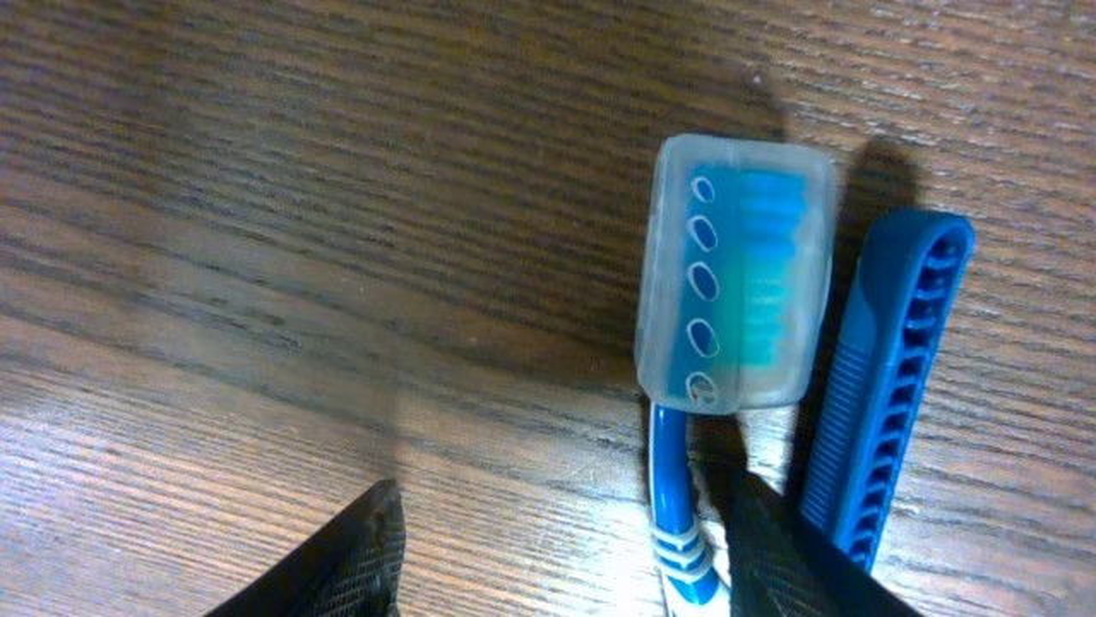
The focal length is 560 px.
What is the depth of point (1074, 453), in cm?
9.0
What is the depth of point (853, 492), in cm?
8.3
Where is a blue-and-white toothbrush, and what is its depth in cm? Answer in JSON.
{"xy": [740, 230], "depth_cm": 7.4}
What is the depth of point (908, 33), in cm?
7.6
